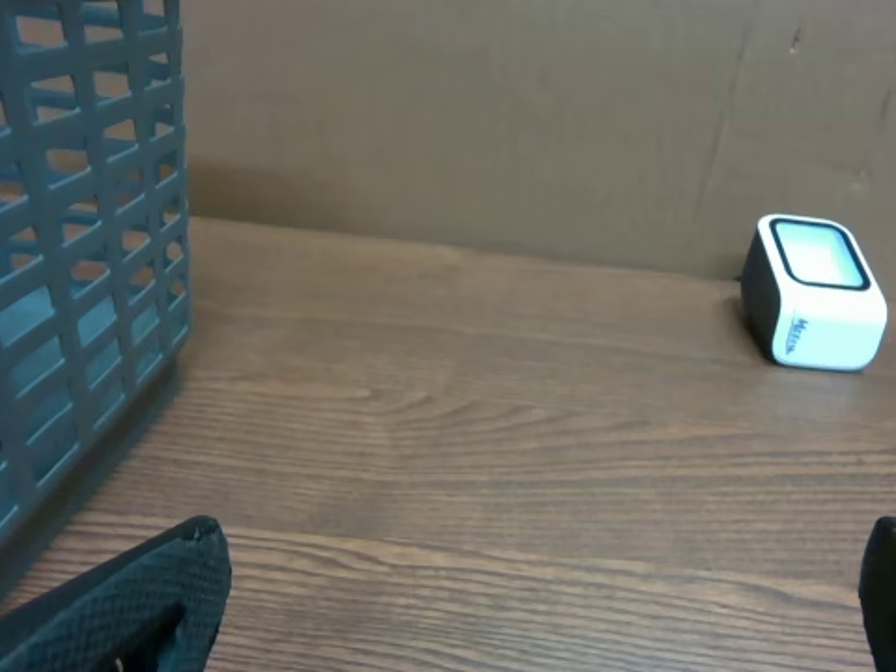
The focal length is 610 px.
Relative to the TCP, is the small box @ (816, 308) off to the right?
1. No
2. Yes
2. Yes
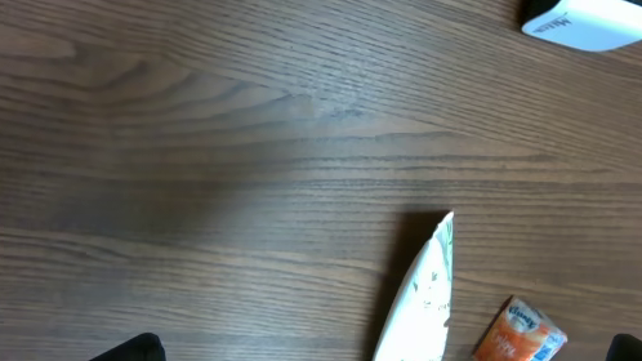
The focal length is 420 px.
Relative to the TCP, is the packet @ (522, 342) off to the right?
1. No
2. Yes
2. Yes
